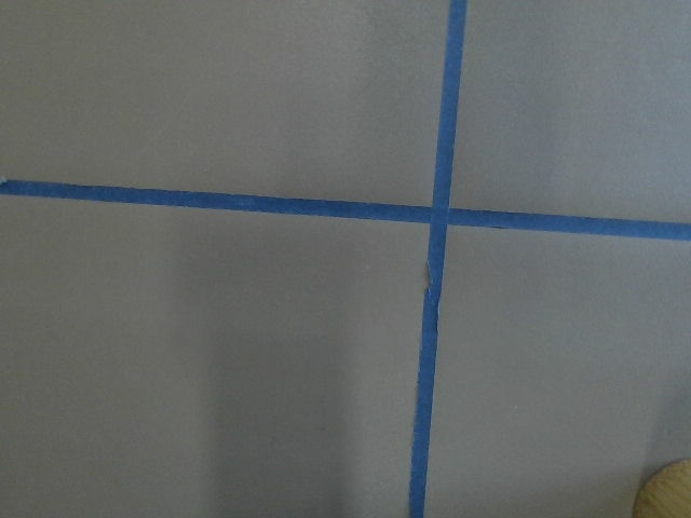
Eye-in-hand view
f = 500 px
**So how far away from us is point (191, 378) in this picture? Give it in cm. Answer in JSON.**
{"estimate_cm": 32.0}

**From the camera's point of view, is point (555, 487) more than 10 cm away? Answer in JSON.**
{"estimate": true}

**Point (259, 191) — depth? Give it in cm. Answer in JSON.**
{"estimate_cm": 31.1}

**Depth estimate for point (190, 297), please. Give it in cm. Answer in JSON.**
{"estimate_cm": 31.8}

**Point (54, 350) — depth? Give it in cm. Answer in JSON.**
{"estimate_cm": 32.7}

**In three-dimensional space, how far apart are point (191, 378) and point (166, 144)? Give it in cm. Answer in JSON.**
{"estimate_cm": 15.0}

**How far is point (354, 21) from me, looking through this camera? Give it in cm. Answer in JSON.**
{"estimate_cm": 30.3}

